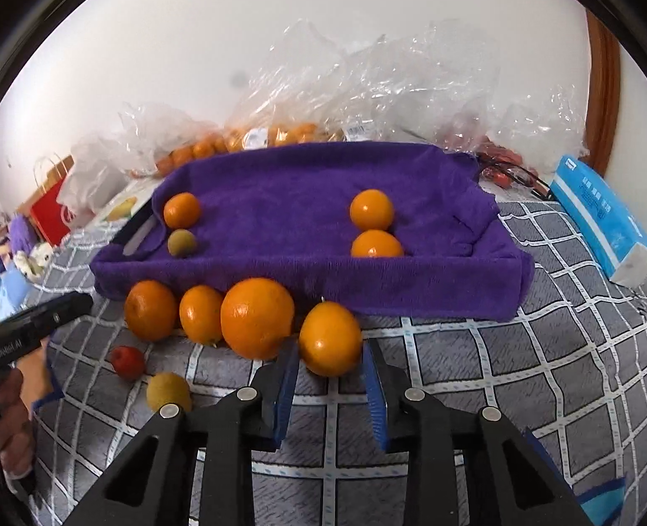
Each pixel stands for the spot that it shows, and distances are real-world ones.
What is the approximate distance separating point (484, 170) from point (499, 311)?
22.6 cm

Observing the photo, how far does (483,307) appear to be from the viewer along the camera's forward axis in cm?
13.1

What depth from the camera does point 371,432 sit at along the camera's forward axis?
0.097m

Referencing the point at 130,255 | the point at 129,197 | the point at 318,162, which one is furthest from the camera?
the point at 129,197

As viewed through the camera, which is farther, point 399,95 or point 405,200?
point 399,95

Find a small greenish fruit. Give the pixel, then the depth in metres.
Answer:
[181, 242], 0.191 metres

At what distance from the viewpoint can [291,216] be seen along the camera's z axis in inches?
8.95

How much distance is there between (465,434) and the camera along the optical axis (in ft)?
0.186

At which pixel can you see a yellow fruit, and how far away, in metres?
(168, 391), 0.102 metres

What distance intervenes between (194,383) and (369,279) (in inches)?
4.58

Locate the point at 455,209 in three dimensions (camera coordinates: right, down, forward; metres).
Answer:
(0.110, -0.046, 0.193)

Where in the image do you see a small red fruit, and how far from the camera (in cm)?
(127, 361), 11.8 cm

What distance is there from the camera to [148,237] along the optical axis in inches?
8.99

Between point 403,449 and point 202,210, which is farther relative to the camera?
point 202,210

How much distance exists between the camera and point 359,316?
0.491ft

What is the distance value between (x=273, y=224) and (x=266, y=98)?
0.900ft

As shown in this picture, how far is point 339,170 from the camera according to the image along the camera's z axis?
0.940 feet

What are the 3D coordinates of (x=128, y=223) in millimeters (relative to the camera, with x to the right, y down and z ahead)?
(-202, -44, 211)

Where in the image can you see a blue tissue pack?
[598,216]

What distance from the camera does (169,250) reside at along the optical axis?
19.3 cm

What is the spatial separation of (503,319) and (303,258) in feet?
0.425

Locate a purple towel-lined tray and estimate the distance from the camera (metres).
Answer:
(292, 195), 0.257 metres
